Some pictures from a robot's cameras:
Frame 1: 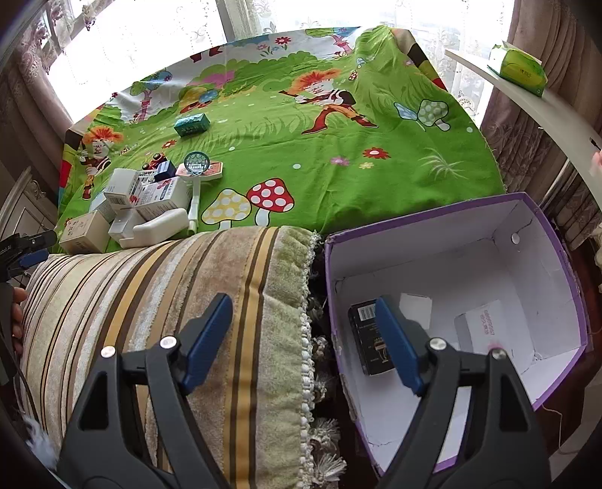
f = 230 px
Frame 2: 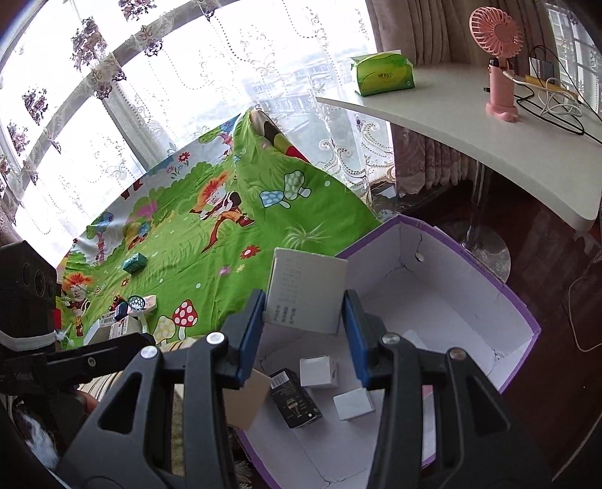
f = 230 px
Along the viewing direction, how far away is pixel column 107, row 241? Approximately 59.7 cm
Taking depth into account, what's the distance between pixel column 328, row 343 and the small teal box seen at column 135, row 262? Approximately 47.3 cm
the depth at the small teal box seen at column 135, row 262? Approximately 44.7 cm
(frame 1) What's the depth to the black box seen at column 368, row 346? Approximately 21.8 cm
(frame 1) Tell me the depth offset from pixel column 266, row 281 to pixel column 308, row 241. Approximately 6.2 cm
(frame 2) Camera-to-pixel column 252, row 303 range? Approximately 10.4 cm
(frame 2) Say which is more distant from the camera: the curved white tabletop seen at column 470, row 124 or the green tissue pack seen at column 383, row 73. The green tissue pack
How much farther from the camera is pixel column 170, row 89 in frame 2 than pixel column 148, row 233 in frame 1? 34.9 cm
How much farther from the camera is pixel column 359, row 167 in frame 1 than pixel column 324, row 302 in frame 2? 16.0 cm
